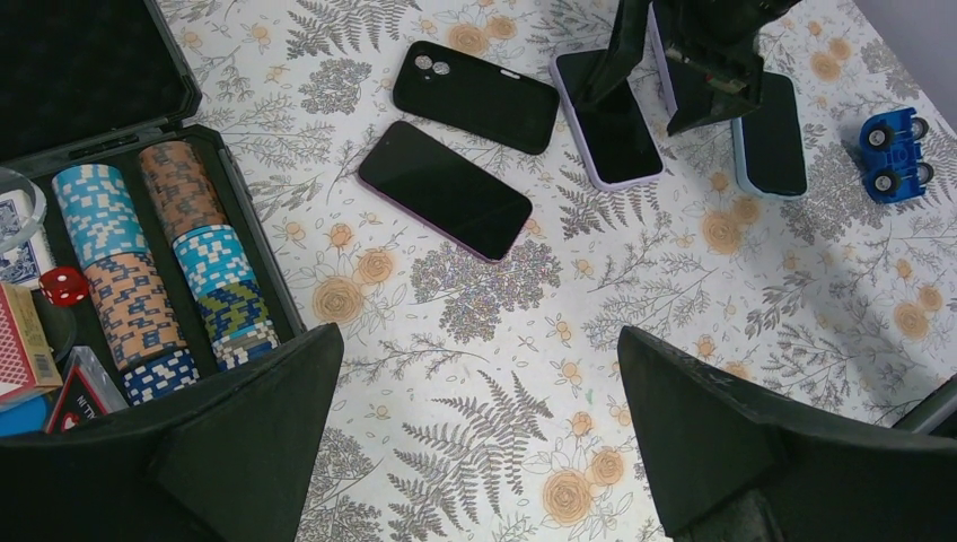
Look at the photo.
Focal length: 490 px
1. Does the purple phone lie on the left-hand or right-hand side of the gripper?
left
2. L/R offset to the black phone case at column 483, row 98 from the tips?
0.004 m right
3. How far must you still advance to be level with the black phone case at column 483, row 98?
approximately 0.341 m
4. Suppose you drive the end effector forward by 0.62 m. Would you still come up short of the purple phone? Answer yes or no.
no
